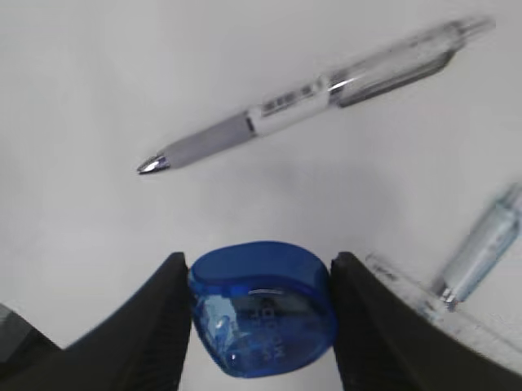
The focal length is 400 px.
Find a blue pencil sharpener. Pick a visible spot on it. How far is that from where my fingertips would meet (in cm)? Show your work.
Where the fingertips would meet: at (258, 264), depth ≈ 12.1 cm
Blue pencil sharpener: at (263, 317), depth ≈ 10.5 cm
Forward = object depth − fingertip depth = 10.5 − 12.1 = -1.6 cm
Right of the fingertips ≈ 0.1 cm
Down from the fingertips ≈ 1.0 cm
Distance = √(forward² + right² + down²) = √((-1.6)² + 0.1² + 1.0²) = 1.9 cm
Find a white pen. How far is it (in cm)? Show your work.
Pixel: (418, 57)
Edge pixels: (147, 173), (494, 24)
Apparent span = √((494 − 147)² + (173 − 24)²) = 378 px
True span ≈ 15.1 cm
Distance from the camera = focal length × true span / apparent span = 400 × 15.1 / 378 = 16.0 cm
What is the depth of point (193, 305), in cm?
10.9
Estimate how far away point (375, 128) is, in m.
0.17
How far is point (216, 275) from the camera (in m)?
0.11
